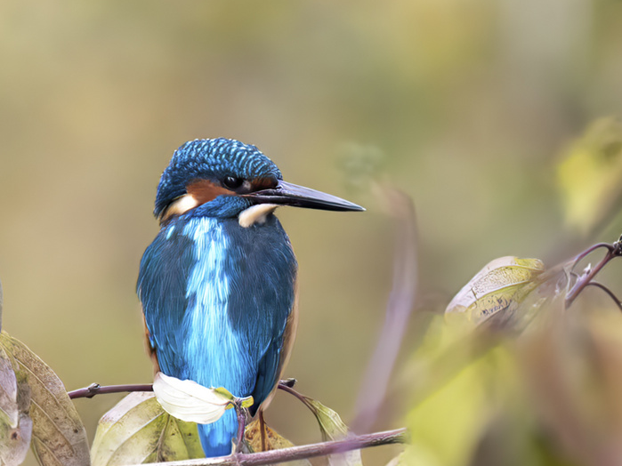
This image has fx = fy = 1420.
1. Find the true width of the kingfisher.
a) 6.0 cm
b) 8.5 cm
a
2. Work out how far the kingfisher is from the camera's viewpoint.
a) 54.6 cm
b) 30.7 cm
a
